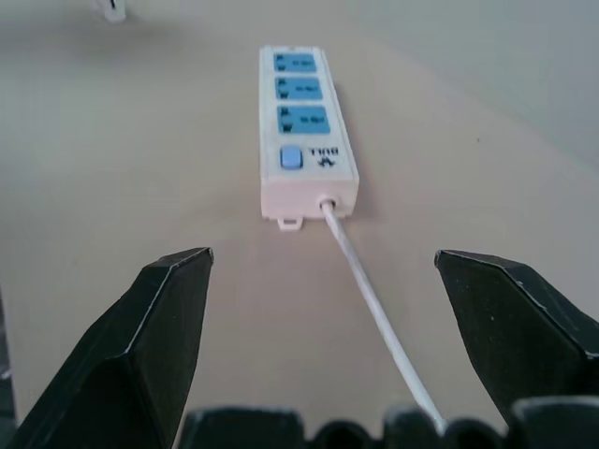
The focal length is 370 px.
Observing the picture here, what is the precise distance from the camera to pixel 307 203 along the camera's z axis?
0.229 meters

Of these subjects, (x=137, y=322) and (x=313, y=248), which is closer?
(x=137, y=322)

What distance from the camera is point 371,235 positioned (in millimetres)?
237

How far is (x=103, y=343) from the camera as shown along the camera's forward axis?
0.193 ft

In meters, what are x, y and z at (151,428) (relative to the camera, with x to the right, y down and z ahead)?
(-0.025, 0.036, 0.063)

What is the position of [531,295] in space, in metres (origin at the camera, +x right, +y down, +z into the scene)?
(0.043, 0.013, 0.067)

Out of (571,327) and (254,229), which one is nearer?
(571,327)

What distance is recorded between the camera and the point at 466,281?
0.290 ft

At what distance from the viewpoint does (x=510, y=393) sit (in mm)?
72

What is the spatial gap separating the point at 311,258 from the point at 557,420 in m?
0.174

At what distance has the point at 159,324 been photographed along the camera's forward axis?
6.6 cm

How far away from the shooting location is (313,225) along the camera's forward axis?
240 millimetres

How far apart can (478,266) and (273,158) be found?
0.531 feet

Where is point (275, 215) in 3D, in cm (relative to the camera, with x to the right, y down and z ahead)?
(-1.2, -0.5, 23.3)

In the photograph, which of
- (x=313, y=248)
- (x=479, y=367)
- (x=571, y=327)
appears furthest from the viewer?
(x=313, y=248)

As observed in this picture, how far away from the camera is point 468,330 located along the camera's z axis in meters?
0.088

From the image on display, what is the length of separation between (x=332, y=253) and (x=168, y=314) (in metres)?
0.162

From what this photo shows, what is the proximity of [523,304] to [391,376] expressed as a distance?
10.6cm

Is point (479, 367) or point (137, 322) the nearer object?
point (137, 322)

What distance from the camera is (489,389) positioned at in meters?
0.080

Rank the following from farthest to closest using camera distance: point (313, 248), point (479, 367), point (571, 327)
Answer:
point (313, 248)
point (479, 367)
point (571, 327)

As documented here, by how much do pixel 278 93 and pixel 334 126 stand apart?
0.184ft
